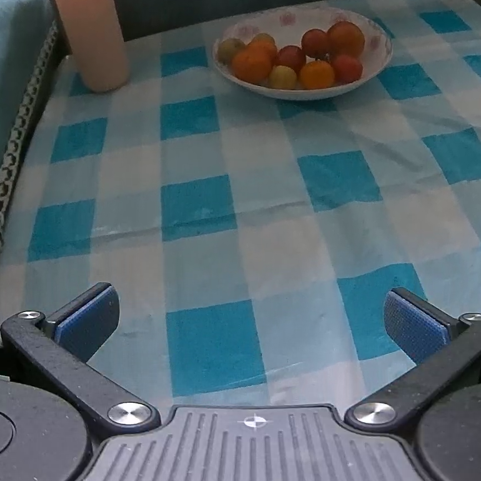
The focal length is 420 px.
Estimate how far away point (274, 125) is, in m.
0.364
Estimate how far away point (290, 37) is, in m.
0.445
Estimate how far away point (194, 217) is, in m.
0.305
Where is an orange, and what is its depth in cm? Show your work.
Pixel: (315, 74)
Endpoints: (299, 75), (334, 75)
Size in the image = 334 - 299 = 35 px
Actual size ~ 3.2 cm
Depth = focal length * actual size / size in the image = 420 * 3.2 / 35 = 38.4 cm
